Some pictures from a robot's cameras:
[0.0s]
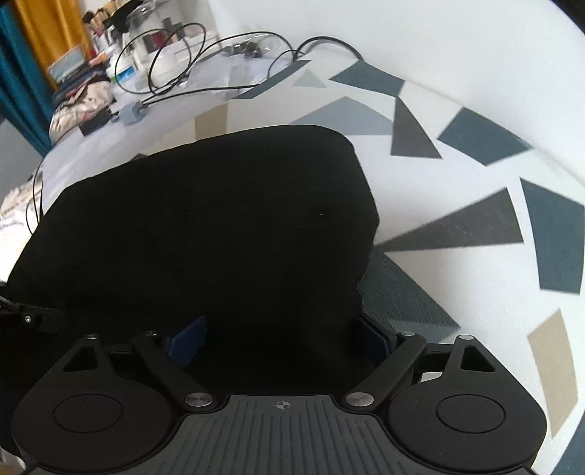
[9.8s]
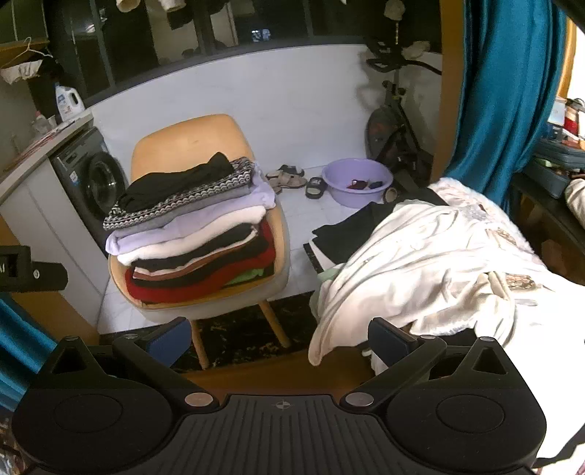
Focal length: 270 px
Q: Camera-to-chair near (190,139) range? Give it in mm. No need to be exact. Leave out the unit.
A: 859
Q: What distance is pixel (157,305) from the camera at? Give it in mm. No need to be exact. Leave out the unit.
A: 749
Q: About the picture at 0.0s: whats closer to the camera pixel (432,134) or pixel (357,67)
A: pixel (432,134)
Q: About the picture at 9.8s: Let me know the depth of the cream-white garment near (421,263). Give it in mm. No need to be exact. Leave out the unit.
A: 500
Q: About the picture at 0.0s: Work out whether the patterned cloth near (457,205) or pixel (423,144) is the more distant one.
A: pixel (423,144)
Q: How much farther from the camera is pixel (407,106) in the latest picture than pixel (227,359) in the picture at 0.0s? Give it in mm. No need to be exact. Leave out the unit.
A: 1567
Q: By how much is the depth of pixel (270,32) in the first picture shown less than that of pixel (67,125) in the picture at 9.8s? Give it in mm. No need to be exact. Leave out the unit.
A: 837
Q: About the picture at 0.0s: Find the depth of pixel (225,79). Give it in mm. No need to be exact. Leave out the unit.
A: 392
